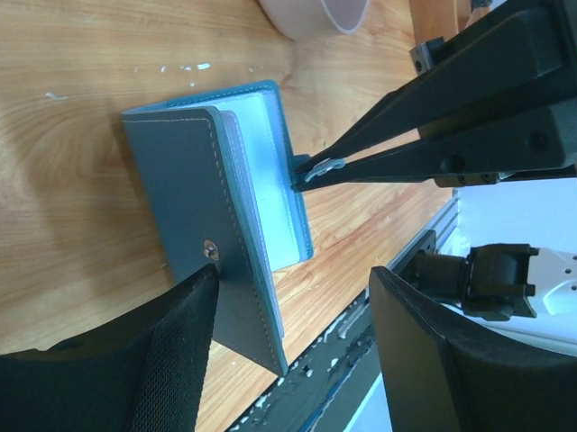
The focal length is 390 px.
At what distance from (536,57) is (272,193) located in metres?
0.12

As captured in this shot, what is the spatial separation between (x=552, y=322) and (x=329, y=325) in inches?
23.19

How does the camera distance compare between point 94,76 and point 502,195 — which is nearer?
point 94,76

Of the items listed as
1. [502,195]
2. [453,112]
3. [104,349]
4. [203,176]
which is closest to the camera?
[104,349]

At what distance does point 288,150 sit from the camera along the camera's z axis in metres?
0.20

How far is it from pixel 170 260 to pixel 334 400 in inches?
10.02

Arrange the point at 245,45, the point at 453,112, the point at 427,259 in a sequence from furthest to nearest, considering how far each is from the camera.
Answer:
the point at 427,259 → the point at 245,45 → the point at 453,112

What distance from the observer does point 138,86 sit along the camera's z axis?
17.3 cm

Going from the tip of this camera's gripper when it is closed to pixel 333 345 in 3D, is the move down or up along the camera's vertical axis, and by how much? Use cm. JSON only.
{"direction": "down", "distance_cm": 9.8}

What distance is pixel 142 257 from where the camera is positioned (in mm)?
181

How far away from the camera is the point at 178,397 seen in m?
0.09

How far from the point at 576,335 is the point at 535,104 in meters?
0.75

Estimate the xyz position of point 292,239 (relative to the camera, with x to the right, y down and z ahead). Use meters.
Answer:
(0.002, 0.013, 0.213)

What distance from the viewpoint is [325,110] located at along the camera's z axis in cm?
31.1

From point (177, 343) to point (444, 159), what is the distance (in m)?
0.12

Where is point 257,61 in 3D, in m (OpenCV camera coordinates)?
(-0.019, -0.094, 0.238)

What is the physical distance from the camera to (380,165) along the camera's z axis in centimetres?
17.3

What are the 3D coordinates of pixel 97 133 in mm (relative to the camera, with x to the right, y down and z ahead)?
(-77, -34, 160)

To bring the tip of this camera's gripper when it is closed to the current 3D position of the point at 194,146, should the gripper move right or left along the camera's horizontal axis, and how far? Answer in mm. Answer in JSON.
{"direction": "left", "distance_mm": 33}

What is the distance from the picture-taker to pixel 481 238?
0.77 metres

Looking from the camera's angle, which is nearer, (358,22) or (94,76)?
(94,76)

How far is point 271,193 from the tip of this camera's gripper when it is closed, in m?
0.06

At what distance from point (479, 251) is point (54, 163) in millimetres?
467

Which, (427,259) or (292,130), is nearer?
(292,130)

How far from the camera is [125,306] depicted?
0.577 feet

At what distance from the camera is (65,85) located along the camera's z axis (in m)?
0.15

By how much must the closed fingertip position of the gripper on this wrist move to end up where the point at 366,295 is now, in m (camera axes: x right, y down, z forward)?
(0.079, 0.064, 0.260)
